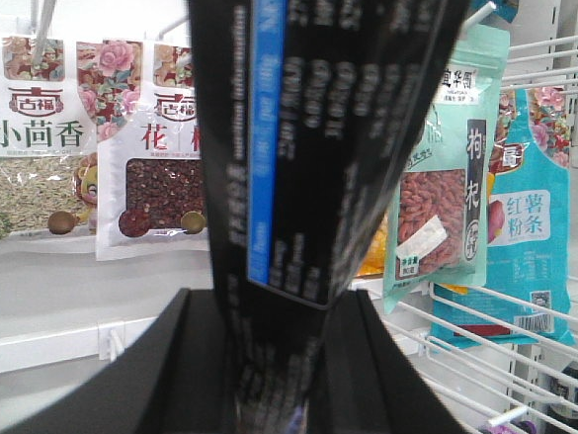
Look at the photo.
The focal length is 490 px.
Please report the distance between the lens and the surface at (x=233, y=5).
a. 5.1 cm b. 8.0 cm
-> a.
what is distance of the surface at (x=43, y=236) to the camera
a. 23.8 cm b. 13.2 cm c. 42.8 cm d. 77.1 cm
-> c.
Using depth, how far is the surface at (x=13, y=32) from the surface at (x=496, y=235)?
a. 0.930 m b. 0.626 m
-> b.
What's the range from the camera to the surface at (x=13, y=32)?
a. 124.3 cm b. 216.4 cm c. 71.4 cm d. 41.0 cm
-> d.
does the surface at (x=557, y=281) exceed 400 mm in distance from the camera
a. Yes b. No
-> a.
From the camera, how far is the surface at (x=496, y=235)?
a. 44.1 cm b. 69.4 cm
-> b.
